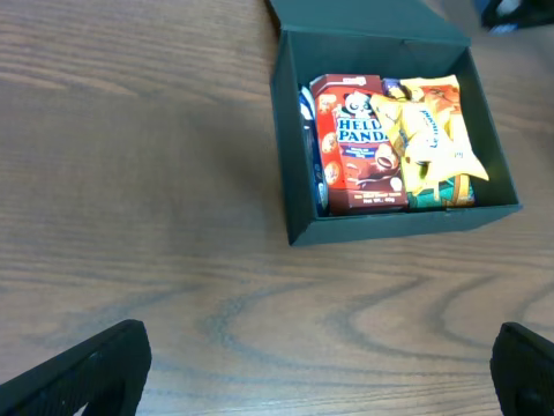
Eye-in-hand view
* **gripper line-up move for the lid at column 403, row 19:** Right: 9.1cm, up: 7.9cm
* **camera depth of the lid at column 403, row 19:** 40.0cm
